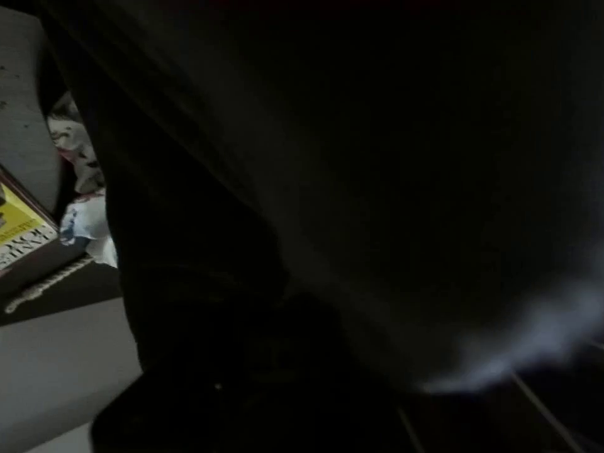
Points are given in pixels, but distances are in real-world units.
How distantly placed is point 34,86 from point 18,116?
0.124 feet

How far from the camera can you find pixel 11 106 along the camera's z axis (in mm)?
419

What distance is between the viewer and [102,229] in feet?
2.089

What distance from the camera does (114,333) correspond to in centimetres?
108.5

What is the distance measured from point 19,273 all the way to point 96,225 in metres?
0.126

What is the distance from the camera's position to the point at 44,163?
19.58 inches

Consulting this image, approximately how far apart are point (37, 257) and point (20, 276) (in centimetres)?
4.4

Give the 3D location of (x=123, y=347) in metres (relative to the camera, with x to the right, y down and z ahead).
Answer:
(-0.430, 0.291, 1.082)

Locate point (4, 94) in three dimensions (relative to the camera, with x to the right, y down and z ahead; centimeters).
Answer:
(-27.1, -12.0, 40.5)

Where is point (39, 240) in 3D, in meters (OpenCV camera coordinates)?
(-0.340, 0.018, 0.578)

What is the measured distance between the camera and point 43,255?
2.025 ft

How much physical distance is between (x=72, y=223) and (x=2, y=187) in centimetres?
12.4

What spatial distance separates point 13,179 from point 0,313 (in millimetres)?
304

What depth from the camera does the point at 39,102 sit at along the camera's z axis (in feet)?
1.427

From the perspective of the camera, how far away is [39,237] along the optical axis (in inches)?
22.54

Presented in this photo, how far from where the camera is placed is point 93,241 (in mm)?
652

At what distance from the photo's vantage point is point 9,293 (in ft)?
2.114

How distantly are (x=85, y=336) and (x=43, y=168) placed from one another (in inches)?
25.68
